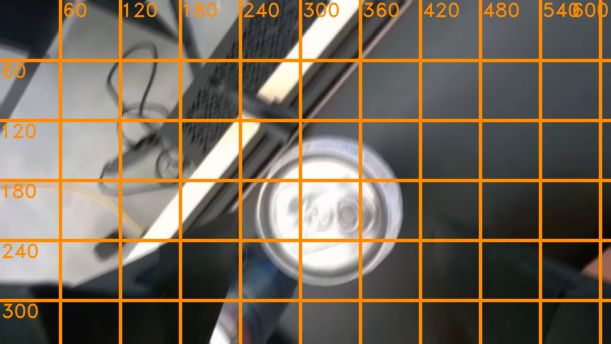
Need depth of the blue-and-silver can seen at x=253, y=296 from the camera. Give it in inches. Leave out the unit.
6.2
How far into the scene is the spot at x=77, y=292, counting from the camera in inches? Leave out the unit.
1.6
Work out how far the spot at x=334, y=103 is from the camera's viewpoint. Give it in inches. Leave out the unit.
9.4
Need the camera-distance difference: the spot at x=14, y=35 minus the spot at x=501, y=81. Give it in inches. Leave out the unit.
38.6
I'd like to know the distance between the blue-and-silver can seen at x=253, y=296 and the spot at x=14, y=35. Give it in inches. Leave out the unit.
64.3
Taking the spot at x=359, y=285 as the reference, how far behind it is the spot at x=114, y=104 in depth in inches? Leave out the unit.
38.3
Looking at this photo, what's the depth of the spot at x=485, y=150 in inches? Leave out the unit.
8.6
